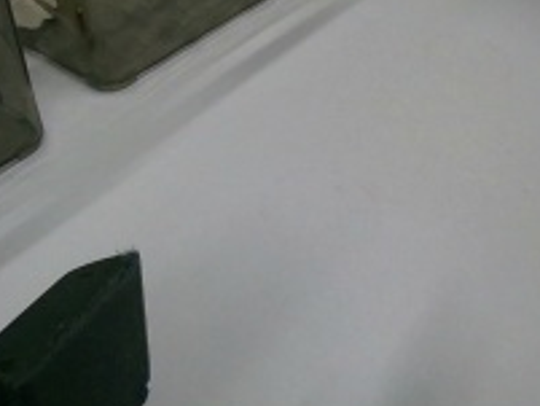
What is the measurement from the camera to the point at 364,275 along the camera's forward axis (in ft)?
0.585

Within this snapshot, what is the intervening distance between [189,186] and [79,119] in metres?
0.052

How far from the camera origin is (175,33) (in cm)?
23.9

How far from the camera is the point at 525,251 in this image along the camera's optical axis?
190 millimetres

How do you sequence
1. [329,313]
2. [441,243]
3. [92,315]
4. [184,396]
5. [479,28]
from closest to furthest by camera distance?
[92,315] → [184,396] → [329,313] → [441,243] → [479,28]

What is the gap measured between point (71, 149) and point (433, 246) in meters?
0.127

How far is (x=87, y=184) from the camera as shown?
0.646 feet

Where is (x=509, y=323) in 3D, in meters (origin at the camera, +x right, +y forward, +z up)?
(0.073, 0.169, -0.037)

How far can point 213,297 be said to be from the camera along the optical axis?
17.0cm

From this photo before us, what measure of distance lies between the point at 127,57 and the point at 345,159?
0.088 meters

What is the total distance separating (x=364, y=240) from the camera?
0.617 ft

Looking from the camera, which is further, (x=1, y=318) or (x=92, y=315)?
(x=1, y=318)

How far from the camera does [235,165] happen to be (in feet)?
0.681

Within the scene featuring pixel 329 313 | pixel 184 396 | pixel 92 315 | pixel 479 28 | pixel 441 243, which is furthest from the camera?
pixel 479 28

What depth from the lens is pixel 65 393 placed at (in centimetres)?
7.0

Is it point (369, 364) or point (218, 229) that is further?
point (218, 229)

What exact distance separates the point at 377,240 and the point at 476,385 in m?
0.056

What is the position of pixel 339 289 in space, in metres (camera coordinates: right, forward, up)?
(0.021, 0.175, -0.026)

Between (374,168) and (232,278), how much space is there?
71mm

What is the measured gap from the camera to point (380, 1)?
29.5 cm

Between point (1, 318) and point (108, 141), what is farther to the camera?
point (108, 141)

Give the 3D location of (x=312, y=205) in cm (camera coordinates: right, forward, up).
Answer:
(1.5, 19.7, -0.1)

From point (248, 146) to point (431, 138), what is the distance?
71 mm
